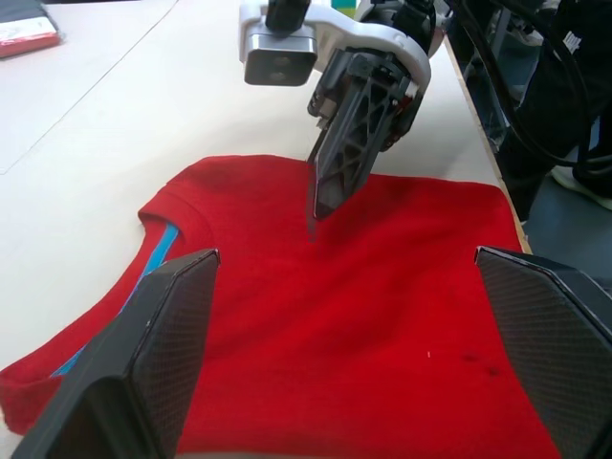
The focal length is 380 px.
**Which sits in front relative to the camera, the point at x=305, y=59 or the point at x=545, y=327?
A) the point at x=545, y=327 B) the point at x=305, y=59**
A

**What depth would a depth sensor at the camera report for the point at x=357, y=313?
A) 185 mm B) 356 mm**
A

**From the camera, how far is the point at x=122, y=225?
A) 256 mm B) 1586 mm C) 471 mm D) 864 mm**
A

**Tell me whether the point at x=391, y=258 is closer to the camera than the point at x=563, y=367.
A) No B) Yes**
A

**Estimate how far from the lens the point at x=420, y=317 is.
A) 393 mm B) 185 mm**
B

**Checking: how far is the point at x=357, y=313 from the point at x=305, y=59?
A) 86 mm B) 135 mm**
B

